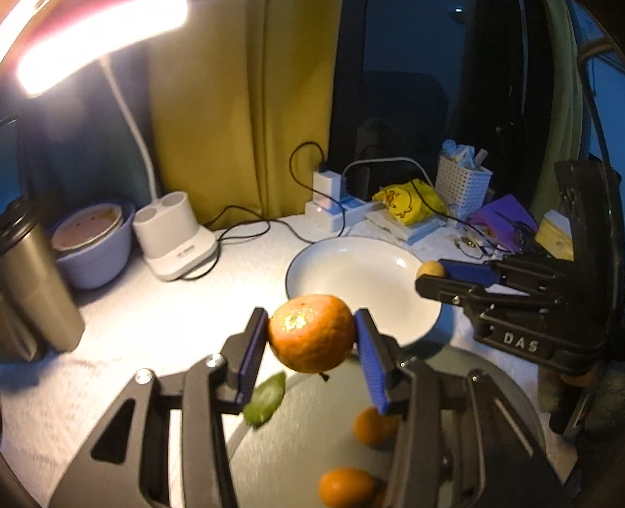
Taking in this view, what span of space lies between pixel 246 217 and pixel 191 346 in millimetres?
252

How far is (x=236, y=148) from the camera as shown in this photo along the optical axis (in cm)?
30.7

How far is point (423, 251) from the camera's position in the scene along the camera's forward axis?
0.36m

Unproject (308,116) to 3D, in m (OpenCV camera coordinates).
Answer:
(-0.006, -0.202, 0.317)

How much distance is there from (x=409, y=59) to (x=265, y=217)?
49.8cm

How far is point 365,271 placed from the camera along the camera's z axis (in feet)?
1.01

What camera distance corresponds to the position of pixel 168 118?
0.24m

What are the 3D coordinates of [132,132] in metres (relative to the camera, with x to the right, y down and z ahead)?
(-0.208, -0.141, 0.198)

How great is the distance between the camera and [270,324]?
0.11m

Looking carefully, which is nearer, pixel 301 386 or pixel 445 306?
pixel 301 386

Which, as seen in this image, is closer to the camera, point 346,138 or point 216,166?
point 216,166

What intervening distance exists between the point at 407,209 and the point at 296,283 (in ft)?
0.76

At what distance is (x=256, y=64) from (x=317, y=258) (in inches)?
10.83

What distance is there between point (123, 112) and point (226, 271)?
0.773 feet

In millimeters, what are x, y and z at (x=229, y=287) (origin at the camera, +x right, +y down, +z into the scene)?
(-100, 40, 283)

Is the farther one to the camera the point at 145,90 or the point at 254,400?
the point at 145,90

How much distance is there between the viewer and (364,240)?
1.075 feet

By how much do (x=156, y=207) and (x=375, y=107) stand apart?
17.99 inches

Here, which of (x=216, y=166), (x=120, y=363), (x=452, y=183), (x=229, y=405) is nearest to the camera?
(x=229, y=405)

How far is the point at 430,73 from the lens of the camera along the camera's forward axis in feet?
1.47

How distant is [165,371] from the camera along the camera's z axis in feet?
0.59

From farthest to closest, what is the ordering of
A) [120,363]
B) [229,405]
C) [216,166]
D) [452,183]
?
[452,183]
[216,166]
[120,363]
[229,405]

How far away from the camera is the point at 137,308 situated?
9.18 inches
